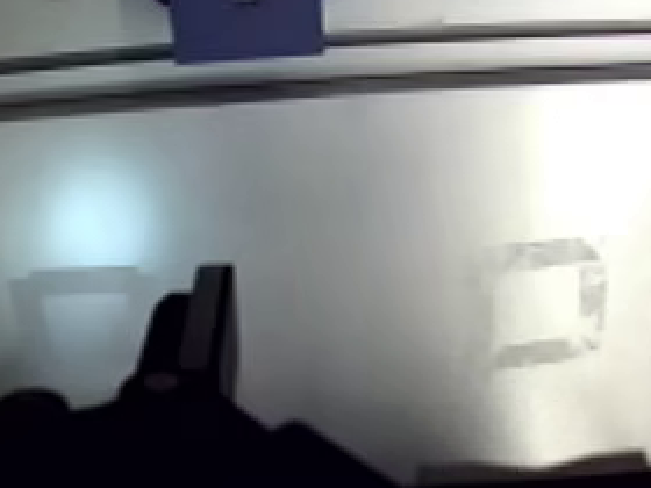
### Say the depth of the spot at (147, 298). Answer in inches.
Its depth is about 22.4 inches.

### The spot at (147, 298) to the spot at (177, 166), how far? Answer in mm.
Around 96 millimeters.

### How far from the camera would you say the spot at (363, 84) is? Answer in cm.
51.6 centimeters, roughly.

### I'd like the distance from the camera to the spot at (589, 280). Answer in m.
Looks like 0.581 meters.

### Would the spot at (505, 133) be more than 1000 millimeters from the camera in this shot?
no

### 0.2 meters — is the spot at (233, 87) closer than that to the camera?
no

